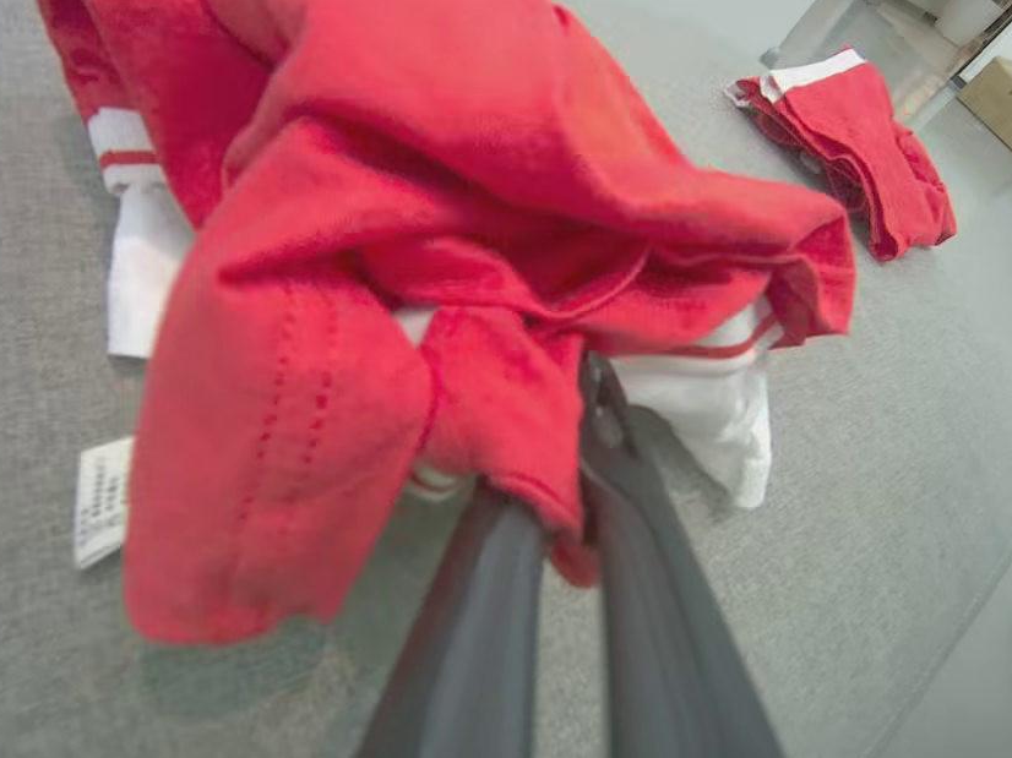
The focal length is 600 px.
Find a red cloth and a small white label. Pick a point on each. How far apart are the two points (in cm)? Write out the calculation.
Red cloth: pixel (831, 116), depth ≈ 37.5 cm
Small white label: pixel (102, 462), depth ≈ 11.1 cm
Gap across the image ≈ 31.1 cm
Depth gap = 37.5 - 11.1 = 26.4 cm
Straight-line distance = √(gap across the image² + depth gap²) = √(31.1² + 26.4²) = 40.8 cm
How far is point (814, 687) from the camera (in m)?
0.183
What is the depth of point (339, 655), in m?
0.119
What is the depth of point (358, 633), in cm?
12.2
